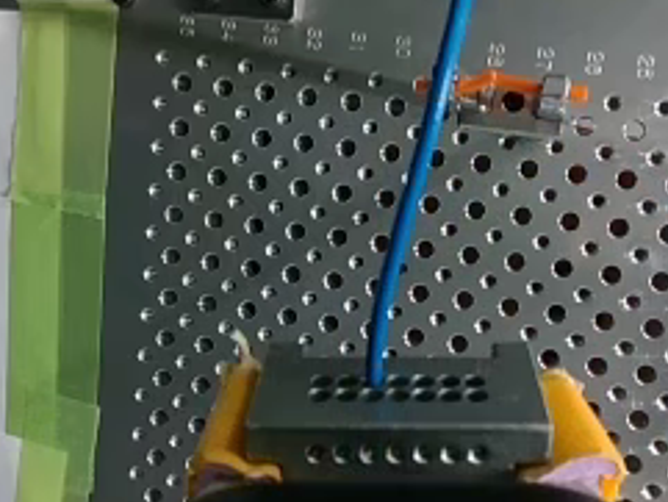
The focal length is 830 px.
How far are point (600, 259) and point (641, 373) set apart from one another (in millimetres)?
53

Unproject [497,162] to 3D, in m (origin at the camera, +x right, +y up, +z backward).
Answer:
(0.070, 0.038, -0.353)

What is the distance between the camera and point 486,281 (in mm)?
364

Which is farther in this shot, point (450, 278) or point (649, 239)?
point (450, 278)

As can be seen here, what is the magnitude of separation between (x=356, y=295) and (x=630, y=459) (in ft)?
0.46

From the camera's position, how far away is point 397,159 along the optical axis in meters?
0.37

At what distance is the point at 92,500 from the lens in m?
0.43

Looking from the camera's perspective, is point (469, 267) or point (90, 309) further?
point (90, 309)

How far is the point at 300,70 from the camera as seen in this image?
37.3 centimetres

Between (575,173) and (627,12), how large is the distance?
0.220ft

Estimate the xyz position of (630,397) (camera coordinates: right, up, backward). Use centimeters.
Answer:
(12.7, -6.3, -34.9)

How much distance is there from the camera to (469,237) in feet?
1.18

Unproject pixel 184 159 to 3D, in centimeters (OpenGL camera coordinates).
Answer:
(-6.9, 4.2, -39.3)

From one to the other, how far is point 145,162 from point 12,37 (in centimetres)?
8.9

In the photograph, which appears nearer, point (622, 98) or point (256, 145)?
point (622, 98)

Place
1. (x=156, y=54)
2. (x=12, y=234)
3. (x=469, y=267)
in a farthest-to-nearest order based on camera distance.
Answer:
(x=12, y=234), (x=156, y=54), (x=469, y=267)

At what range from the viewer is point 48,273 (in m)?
0.42

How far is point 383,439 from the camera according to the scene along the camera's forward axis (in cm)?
10.0

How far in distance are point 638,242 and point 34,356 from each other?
29.5 centimetres

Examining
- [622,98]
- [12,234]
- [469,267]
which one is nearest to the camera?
[622,98]

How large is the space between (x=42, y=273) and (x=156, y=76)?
4.47 inches

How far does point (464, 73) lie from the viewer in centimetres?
35.3

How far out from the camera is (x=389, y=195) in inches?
14.70
